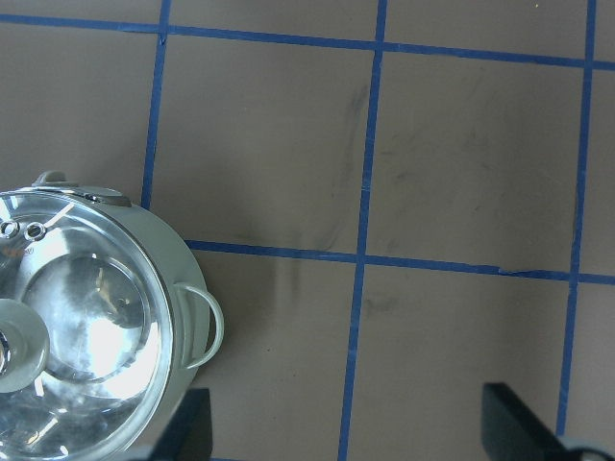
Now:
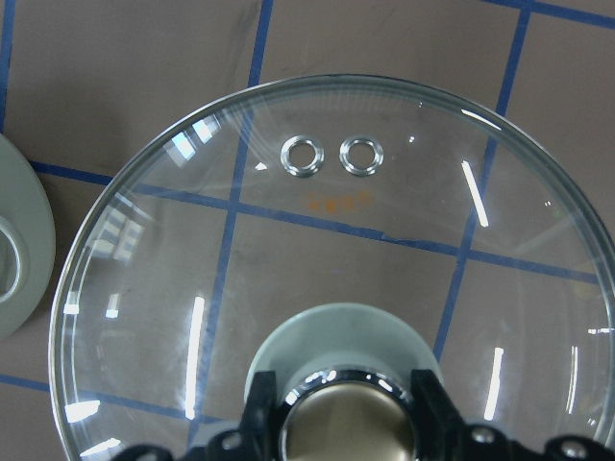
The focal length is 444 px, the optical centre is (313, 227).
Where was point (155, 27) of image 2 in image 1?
[281, 114]
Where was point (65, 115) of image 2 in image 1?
[206, 196]
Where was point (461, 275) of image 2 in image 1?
[576, 297]
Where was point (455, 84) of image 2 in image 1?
[540, 132]
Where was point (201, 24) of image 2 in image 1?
[321, 108]
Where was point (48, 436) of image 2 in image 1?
out of view
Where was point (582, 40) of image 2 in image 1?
out of view
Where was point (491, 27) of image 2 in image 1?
[562, 84]
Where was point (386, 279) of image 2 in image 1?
[508, 310]
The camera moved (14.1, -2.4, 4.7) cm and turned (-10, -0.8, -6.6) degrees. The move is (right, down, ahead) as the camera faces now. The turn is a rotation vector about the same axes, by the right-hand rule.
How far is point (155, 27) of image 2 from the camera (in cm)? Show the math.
In image 1: (281, 114)
Lens distortion: small
Without the rotation = (281, 114) rotated by (10, 0.8, 6.6) degrees = (304, 24)
Shift in x = 304 - 155 = 149 px
Pixels from centre = 304 - 313 = -9 px
Depth = (focal length * move right - pixels from centre * move ahead) / shift = (444 * 14.1 - (-9) * 4.7) / 149 = (6260.4 - (-42.3)) / 149 = 6302.7 / 149 = 42.3 cm
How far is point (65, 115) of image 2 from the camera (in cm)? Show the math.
In image 1: (206, 196)
Lens distortion: small
Without the rotation = (206, 196) rotated by (10, 0.8, 6.6) degrees = (218, 104)
Shift in x = 218 - 65 = 153 px
Pixels from centre = 218 - 313 = -95 px
Depth = (focal length * move right - pixels from centre * move ahead) / shift = (444 * 14.1 - (-95) * 4.7) / 153 = (6260.4 - (-446.5)) / 153 = 6706.9 / 153 = 43.8 cm
